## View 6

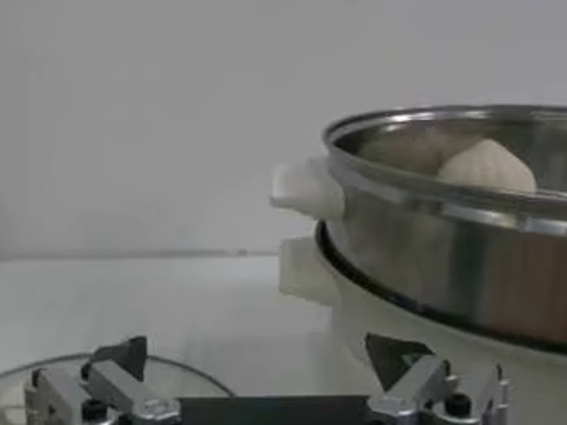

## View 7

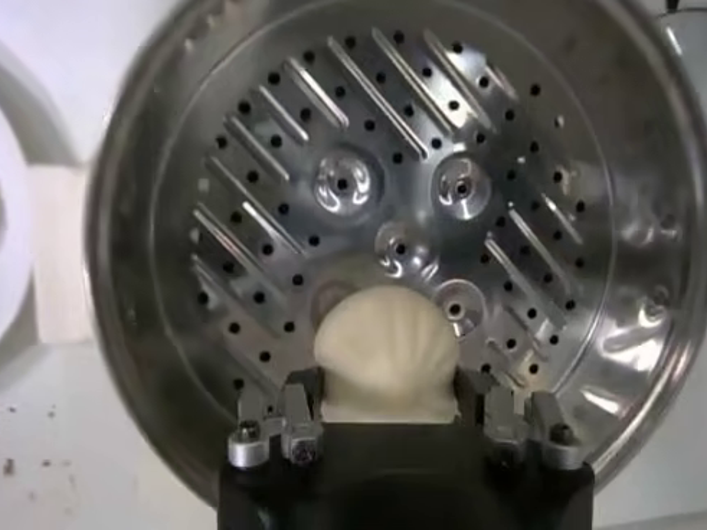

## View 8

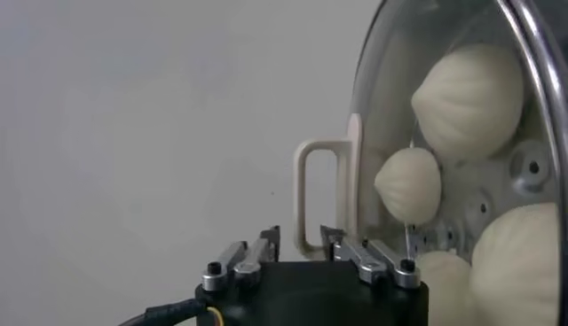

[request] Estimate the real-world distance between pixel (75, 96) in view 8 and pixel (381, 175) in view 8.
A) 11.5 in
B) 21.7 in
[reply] B
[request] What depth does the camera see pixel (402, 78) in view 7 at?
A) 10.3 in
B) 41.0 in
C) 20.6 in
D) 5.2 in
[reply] A
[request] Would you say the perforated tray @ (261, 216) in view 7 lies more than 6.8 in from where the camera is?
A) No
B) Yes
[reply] B
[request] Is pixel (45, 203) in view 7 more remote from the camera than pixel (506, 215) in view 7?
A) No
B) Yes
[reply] A
